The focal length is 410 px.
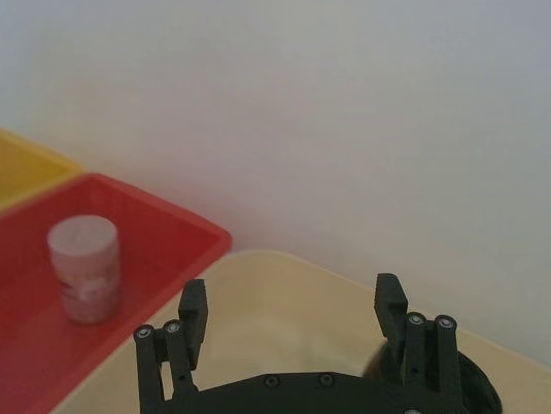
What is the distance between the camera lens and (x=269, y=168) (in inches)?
15.18

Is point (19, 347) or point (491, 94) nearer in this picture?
point (491, 94)

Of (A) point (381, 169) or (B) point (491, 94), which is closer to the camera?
(B) point (491, 94)

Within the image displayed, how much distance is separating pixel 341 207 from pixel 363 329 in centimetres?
10.4

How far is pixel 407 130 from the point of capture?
295mm

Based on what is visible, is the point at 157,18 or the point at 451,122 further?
the point at 157,18

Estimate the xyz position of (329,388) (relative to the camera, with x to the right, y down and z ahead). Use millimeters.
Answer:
(14, 48, 108)

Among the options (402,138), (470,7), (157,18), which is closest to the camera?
(470,7)

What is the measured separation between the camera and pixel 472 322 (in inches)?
13.34

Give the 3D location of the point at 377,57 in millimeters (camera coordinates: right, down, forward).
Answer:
(72, -106, 283)

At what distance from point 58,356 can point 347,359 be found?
0.768 feet

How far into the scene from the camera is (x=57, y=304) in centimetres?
36.7

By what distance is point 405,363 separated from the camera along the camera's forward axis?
0.442 ft

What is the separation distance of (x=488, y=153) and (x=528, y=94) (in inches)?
1.77

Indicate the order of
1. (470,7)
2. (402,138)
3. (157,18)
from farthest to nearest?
(157,18) → (402,138) → (470,7)

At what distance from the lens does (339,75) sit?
0.305 meters

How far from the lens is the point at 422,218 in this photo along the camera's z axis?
322 mm

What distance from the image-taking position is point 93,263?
0.321 m

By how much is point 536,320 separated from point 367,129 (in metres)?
0.195

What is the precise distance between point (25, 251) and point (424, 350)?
0.377 metres

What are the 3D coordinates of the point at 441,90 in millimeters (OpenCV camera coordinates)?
(111, -79, 270)

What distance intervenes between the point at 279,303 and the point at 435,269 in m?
0.133

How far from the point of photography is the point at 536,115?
0.807 ft
